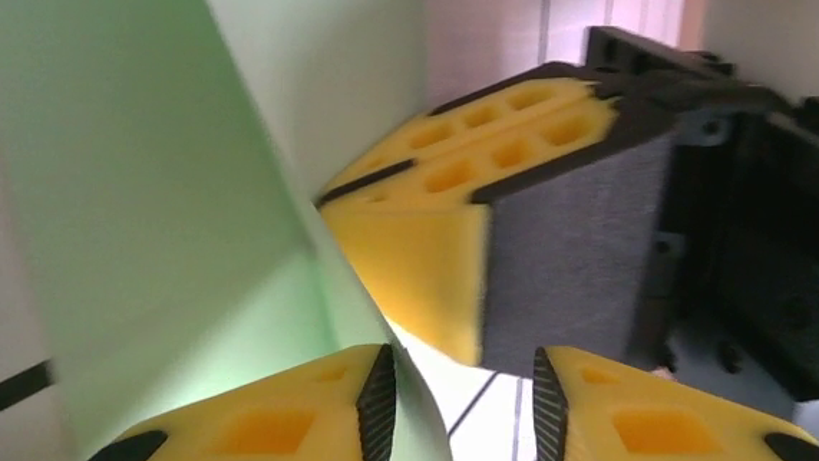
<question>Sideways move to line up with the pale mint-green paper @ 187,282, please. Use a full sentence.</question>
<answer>Laterally, the pale mint-green paper @ 187,282 lies away from the gripper tips by 4.6 cm to the left.</answer>
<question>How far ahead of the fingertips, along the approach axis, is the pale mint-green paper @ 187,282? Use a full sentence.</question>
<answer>Depth-wise, along the approach, the pale mint-green paper @ 187,282 lies in front of the fingers by 0.6 cm.</answer>
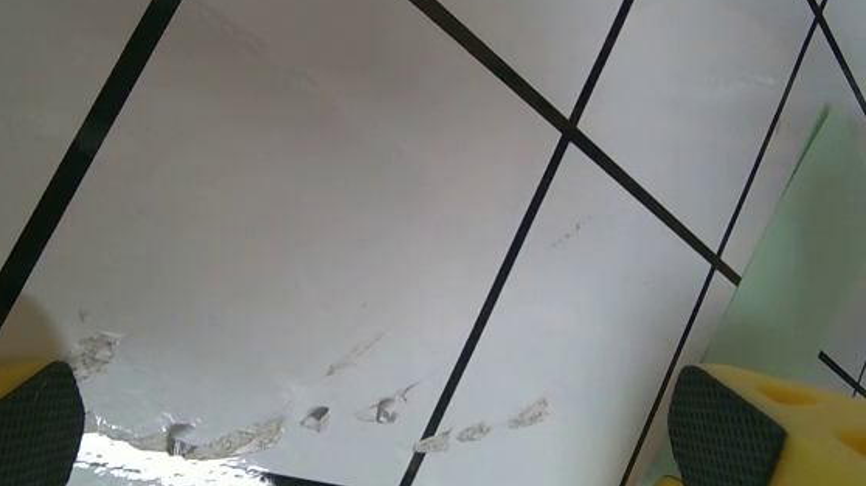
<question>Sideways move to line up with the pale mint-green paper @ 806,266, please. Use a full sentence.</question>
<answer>Laterally, the pale mint-green paper @ 806,266 lies away from the gripper tips by 18.4 cm to the right.</answer>
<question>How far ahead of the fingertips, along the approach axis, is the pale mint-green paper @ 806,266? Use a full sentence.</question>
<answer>Depth-wise, along the approach, the pale mint-green paper @ 806,266 lies in front of the fingers by 14.5 cm.</answer>
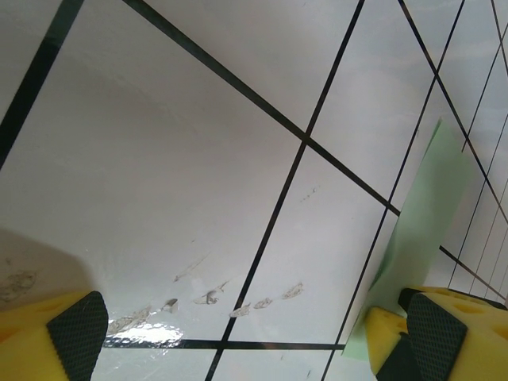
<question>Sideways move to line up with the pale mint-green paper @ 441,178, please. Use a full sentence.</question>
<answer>Laterally, the pale mint-green paper @ 441,178 lies away from the gripper tips by 15.9 cm to the right.</answer>
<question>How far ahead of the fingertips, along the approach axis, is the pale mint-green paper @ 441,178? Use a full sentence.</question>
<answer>Depth-wise, along the approach, the pale mint-green paper @ 441,178 lies in front of the fingers by 17.6 cm.</answer>
